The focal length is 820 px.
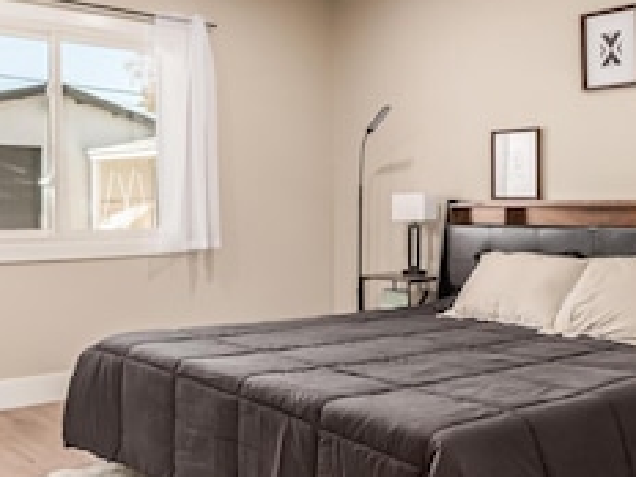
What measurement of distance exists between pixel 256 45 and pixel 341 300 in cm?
197

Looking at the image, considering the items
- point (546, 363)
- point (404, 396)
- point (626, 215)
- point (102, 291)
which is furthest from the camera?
point (102, 291)

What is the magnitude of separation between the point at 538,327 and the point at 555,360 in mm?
758

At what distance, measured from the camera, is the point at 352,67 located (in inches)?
237

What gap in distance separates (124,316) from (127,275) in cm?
26

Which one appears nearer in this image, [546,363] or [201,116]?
[546,363]

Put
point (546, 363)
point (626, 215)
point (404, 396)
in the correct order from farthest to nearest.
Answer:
point (626, 215) → point (546, 363) → point (404, 396)

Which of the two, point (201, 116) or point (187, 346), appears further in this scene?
point (201, 116)

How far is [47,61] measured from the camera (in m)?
4.92

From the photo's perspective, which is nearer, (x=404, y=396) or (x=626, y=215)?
(x=404, y=396)

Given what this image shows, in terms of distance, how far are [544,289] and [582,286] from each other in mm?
201

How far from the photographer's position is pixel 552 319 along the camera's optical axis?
3740mm

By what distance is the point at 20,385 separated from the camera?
4.76m

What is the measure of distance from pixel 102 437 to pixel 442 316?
1745 millimetres

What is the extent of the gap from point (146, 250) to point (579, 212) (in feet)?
8.70

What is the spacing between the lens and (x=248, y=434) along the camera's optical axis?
2.62 metres

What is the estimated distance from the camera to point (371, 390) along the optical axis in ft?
8.21

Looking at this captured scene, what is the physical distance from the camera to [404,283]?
532 cm

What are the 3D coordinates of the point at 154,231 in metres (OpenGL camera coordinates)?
(-1.02, 0.05, -5.28)

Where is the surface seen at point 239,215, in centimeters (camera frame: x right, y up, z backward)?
(-52, 17, -568)

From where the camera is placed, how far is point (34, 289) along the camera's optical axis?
483cm

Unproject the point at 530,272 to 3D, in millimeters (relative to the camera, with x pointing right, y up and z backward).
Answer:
(1066, -167, -4010)

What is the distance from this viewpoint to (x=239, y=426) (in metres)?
2.66
